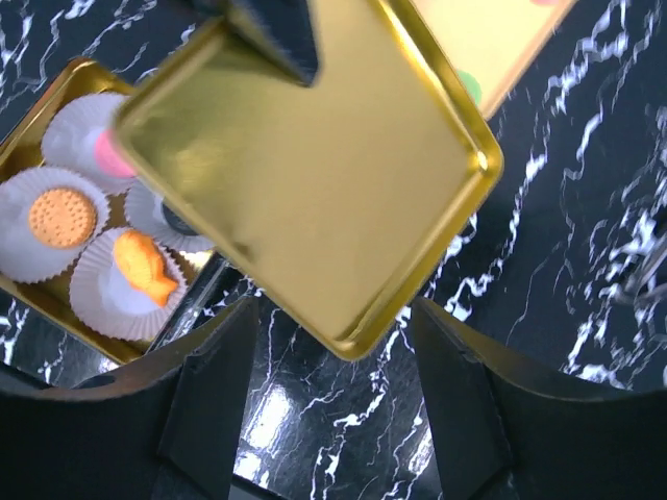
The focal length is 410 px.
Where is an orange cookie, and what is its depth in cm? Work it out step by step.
Pixel: (60, 218)
Edges: (29, 211), (94, 224)
Span in the image = √((94 − 29)² + (224 − 211)²) = 66 px
True span ≈ 5.2 cm
Depth = focal length × true span ÷ span in the image = 410 × 5.2 ÷ 66 = 32.3 cm
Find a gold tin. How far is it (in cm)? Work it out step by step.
Pixel: (335, 188)
Edges: (205, 26), (446, 247)
Span in the image = √((446 − 205)² + (247 − 26)²) = 327 px
True span ≈ 18.0 cm
Depth = focal length × true span ÷ span in the image = 410 × 18.0 ÷ 327 = 22.6 cm
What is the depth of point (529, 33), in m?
0.389
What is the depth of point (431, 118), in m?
0.255
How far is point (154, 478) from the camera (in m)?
0.069
